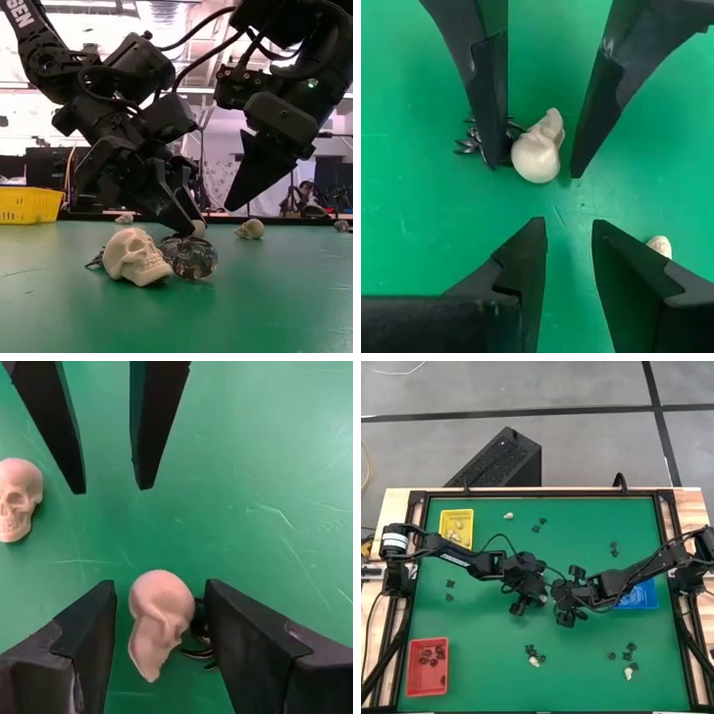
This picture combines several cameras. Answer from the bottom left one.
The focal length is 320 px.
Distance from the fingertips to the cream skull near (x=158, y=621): 1 cm.
